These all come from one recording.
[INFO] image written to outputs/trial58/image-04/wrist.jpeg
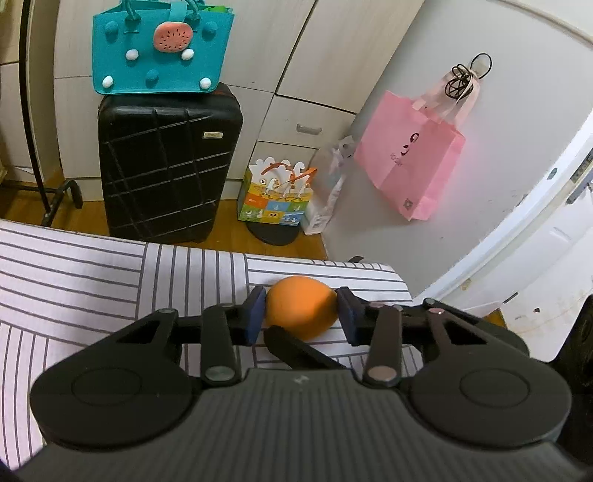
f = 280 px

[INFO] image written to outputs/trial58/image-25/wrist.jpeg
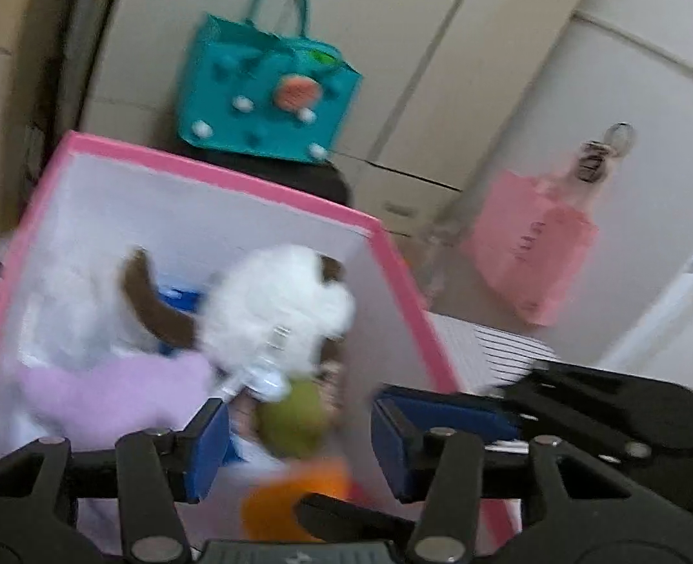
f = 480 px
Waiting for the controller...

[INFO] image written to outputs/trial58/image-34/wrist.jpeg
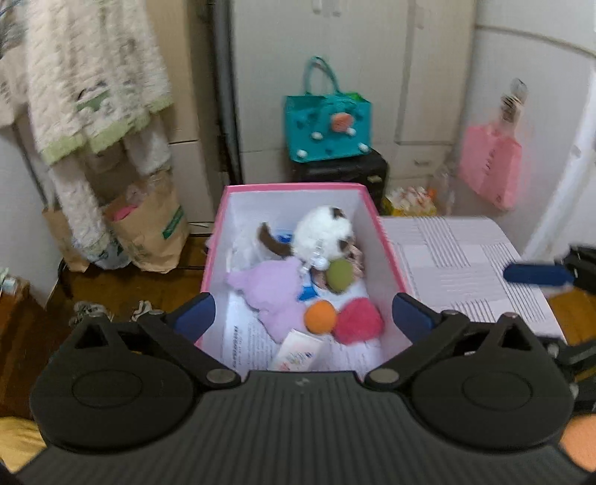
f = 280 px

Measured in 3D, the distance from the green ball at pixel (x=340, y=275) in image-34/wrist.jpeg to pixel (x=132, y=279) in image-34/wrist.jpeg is 121.0 cm.
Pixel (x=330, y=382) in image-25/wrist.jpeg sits 30.3 cm from the camera.
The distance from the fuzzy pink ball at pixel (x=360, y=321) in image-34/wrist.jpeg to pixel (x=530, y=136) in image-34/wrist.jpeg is 98.0 cm.
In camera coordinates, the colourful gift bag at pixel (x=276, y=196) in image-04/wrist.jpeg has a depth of 100.2 cm.
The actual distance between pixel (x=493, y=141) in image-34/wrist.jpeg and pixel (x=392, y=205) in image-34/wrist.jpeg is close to 59.6 cm.
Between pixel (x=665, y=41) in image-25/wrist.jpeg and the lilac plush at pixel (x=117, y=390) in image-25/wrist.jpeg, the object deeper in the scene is pixel (x=665, y=41) in image-25/wrist.jpeg.
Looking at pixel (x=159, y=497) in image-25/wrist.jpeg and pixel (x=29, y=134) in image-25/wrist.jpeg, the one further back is pixel (x=29, y=134) in image-25/wrist.jpeg.
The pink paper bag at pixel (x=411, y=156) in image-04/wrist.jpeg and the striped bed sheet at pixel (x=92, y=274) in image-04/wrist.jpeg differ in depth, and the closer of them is the striped bed sheet.
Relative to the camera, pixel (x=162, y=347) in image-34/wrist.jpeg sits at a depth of 7.2 cm.
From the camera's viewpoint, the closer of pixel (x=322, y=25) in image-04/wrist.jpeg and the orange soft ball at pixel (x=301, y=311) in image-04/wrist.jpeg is the orange soft ball at pixel (x=301, y=311) in image-04/wrist.jpeg.
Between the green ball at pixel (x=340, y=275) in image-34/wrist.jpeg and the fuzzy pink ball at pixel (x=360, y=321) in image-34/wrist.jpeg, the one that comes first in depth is the fuzzy pink ball.
